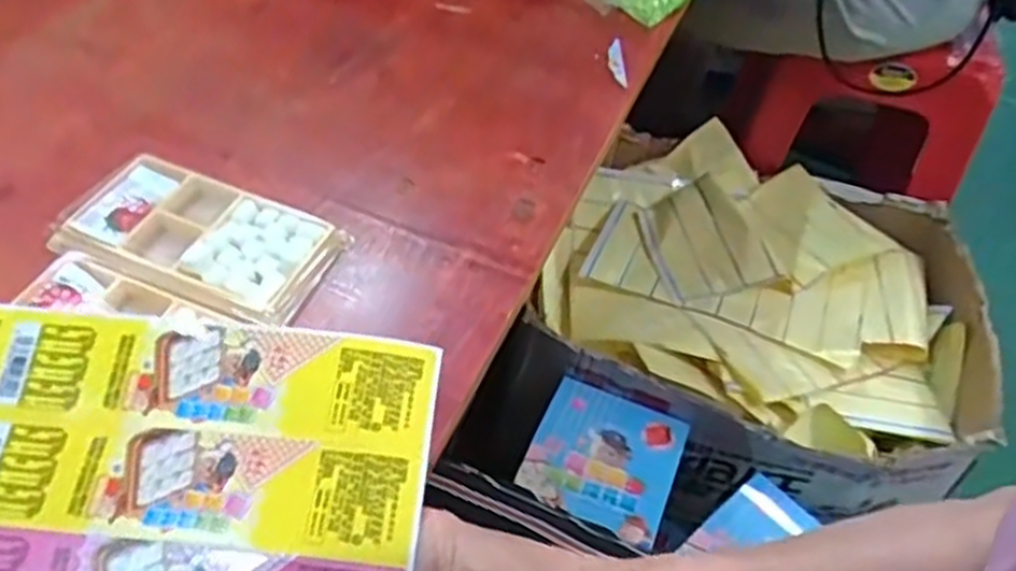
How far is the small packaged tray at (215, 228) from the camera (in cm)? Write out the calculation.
Edge pixels: (85, 197), (318, 283)
Physical size ≈ 13.1 cm
Apparent size = sqrt((318 - 85)^2 + (283 - 197)^2) = 248 px
Focal length ≈ 840 px
Distance = focal length * physical size / apparent size = 840 * 13.1 / 248 = 44.4 cm
